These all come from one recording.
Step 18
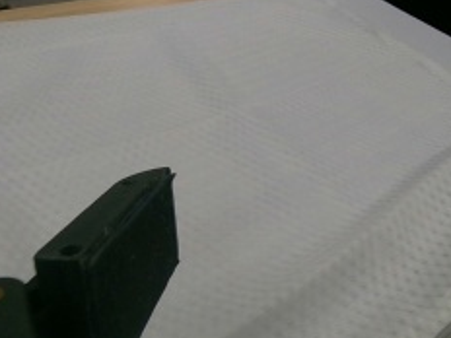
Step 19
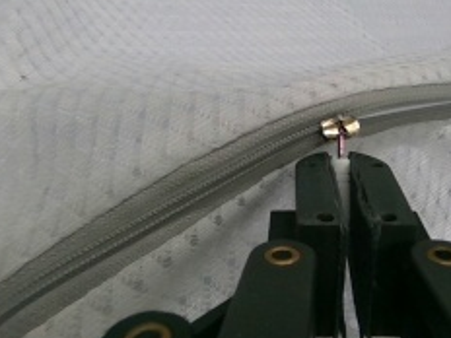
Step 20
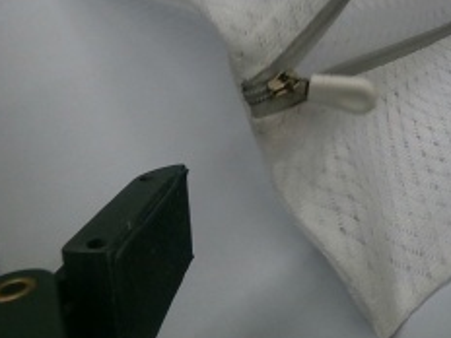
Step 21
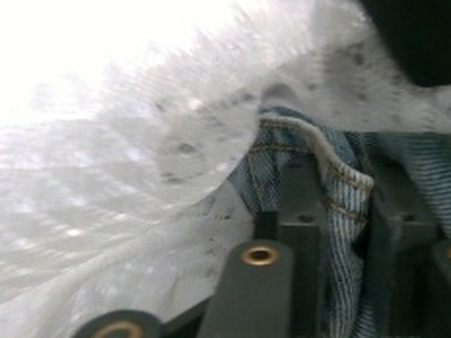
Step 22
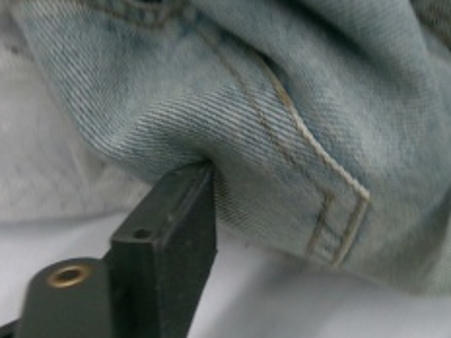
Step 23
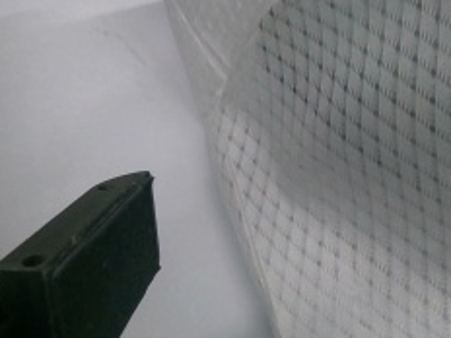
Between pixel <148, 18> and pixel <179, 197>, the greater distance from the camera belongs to pixel <148, 18>.
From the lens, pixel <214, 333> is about 13.8 cm away.
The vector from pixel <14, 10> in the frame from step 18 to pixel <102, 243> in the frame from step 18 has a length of 47.7 cm.
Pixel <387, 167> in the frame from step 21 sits 9.1 cm from the camera.
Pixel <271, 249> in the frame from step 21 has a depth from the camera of 7.2 cm.
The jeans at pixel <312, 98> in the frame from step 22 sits 8.5 cm from the camera.
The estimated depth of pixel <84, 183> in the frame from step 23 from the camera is 18.7 cm.
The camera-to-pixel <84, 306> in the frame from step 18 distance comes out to 7.0 cm.
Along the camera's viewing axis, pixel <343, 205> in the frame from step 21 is 9.0 cm out.
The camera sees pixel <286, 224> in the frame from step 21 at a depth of 7.8 cm.
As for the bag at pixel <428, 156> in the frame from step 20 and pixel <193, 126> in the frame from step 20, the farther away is pixel <193, 126> in the frame from step 20.
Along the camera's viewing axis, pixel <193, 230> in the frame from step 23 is 16.5 cm out.
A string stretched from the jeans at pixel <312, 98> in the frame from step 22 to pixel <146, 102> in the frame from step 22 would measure 3.5 cm.
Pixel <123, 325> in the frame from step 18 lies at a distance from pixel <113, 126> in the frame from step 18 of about 23.1 cm.
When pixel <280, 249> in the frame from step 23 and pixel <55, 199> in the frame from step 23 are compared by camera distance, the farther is pixel <55, 199> in the frame from step 23.
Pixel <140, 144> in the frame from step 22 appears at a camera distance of 9.3 cm.
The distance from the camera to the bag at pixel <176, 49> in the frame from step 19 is 18.9 cm.
